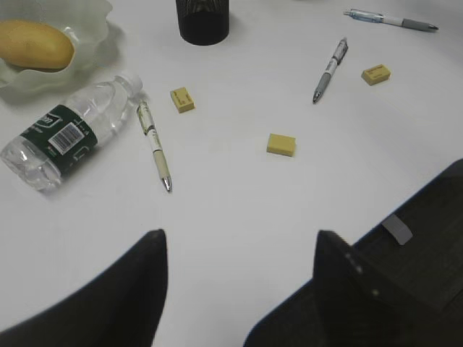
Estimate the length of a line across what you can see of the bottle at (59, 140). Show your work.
Physical span ≈ 17.2 cm
Edges: (20, 177), (132, 74)
Span in pixels = √((132 − 20)² + (177 − 74)²) = 152 px
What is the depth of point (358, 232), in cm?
36.3
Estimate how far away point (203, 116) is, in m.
0.454
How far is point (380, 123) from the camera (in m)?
0.448
